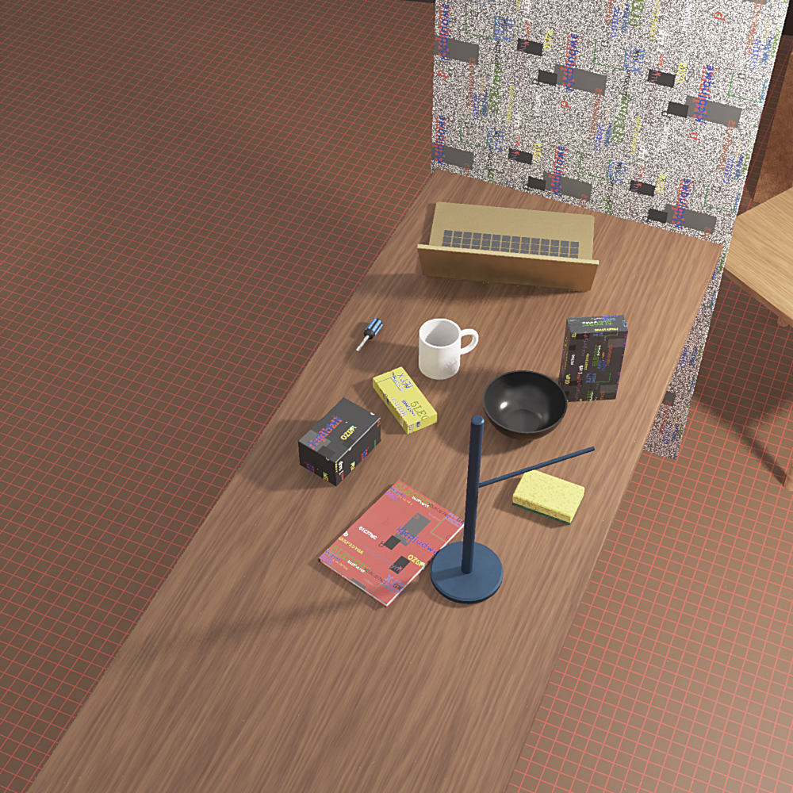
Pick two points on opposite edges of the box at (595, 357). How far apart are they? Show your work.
True size ≈ 10.6 cm
Edges: (562, 353), (621, 361)
Apparent size = sqrt((621 - 562)^2 + (361 - 353)^2) = 60 px
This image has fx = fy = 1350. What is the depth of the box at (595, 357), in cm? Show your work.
Distance = focal length * true size / apparent size = 1350 * 10.6 / 60 = 238.5 cm
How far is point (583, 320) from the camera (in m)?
2.248
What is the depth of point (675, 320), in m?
2.492
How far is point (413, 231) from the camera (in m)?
2.659
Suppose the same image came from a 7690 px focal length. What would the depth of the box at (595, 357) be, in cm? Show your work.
Distance = focal length * true size / apparent size = 7690 * 10.6 / 60 = 1358.6 cm
